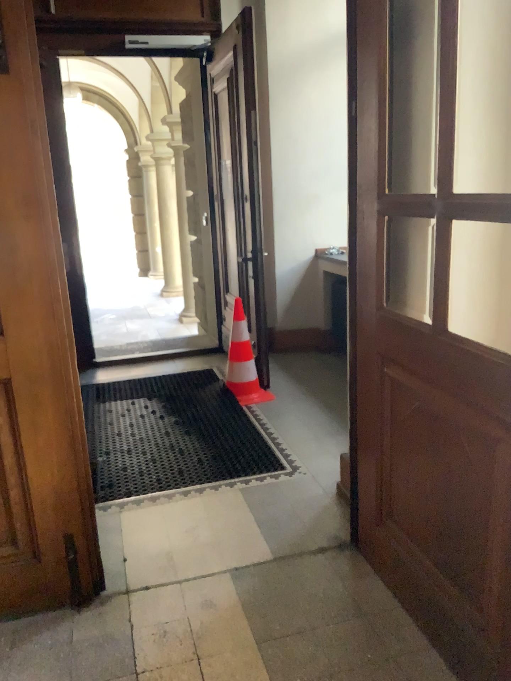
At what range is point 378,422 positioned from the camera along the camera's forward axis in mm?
2113

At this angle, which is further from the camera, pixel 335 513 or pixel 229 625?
pixel 335 513

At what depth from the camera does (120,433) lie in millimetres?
3656

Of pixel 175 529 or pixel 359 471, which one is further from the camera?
pixel 175 529

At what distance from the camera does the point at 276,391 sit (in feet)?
14.1

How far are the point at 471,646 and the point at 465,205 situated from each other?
1250 mm

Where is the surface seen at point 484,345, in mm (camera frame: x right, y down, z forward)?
(606, 34, 1504)

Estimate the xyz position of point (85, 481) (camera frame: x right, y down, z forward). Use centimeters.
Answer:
(-62, 54, 207)

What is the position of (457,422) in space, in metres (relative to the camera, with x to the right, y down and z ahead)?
(0.57, 0.25, 1.60)

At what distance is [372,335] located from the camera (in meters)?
2.08

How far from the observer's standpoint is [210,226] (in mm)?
4797

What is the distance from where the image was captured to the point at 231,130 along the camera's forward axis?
4.30m

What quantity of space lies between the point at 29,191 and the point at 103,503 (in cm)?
159

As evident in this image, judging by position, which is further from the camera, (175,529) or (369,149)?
(175,529)

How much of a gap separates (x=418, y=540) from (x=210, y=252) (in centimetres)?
340

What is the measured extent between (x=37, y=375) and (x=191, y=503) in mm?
1205

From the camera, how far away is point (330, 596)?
6.95 feet

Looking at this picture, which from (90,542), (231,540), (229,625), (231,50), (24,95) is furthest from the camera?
(231,50)

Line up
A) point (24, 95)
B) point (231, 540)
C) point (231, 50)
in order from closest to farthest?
1. point (24, 95)
2. point (231, 540)
3. point (231, 50)

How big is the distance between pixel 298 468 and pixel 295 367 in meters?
1.79

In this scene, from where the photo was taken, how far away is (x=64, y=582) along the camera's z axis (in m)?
2.10

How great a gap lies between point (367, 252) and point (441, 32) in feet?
2.68

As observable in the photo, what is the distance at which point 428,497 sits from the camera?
70.6 inches
